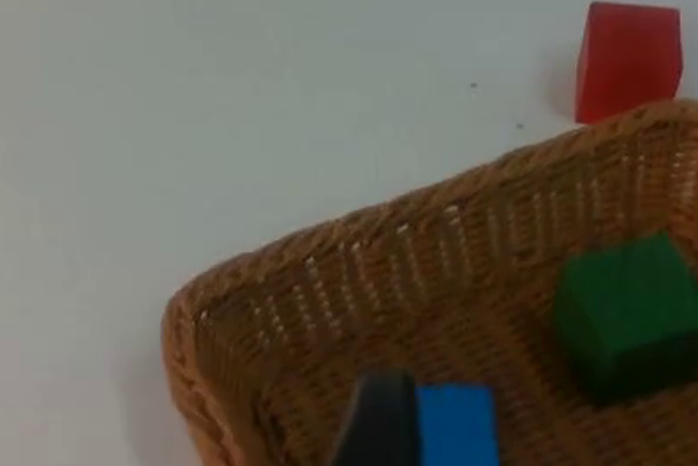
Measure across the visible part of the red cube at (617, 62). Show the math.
Actual span ≈ 5.1 cm
Edge pixels: (579, 61), (681, 66)
Apparent span = √((681 − 579)² + (66 − 61)²) = 102 px
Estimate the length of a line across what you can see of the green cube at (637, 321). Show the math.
Actual span ≈ 6.3 cm
Edge pixels: (617, 248), (656, 391)
Apparent span = √((656 − 617)² + (391 − 248)²) = 148 px
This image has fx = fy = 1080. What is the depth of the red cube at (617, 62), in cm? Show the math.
Distance = focal length × actual span ÷ apparent span = 1080 × 5.1 ÷ 102 = 54.0 cm
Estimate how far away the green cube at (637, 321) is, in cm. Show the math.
Distance = focal length × actual span ÷ apparent span = 1080 × 6.3 ÷ 148 = 46.0 cm
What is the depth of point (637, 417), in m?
0.463
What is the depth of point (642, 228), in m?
0.528
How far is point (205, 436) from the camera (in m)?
0.401
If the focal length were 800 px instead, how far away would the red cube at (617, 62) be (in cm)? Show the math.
Distance = focal length × actual span ÷ apparent span = 800 × 5.1 ÷ 102 = 40.0 cm
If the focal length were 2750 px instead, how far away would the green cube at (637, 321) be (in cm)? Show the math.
Distance = focal length × actual span ÷ apparent span = 2750 × 6.3 ÷ 148 = 117.1 cm
